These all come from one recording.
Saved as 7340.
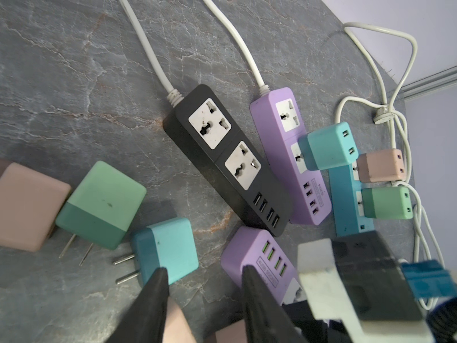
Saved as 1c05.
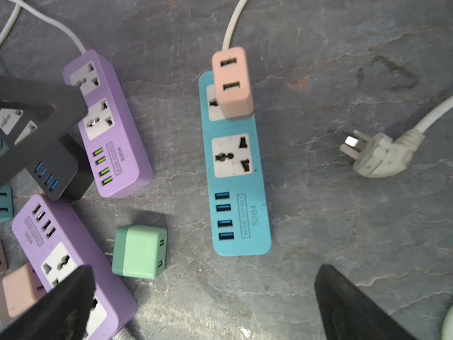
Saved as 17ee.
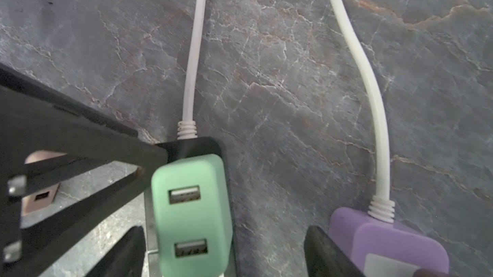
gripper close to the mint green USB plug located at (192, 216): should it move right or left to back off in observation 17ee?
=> right
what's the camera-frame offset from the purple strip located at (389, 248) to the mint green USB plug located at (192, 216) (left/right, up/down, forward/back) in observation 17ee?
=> 9.9 cm to the left, 3.1 cm up, 3.5 cm back
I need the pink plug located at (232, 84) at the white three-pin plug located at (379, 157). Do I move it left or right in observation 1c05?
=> right
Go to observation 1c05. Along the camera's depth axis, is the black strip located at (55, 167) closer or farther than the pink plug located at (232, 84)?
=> farther
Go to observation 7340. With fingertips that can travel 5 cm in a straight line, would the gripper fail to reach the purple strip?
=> yes
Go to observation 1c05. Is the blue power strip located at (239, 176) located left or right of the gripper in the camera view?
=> right
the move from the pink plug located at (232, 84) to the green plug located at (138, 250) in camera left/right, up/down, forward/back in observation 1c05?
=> 8.2 cm to the left, 13.4 cm down, 4.6 cm forward
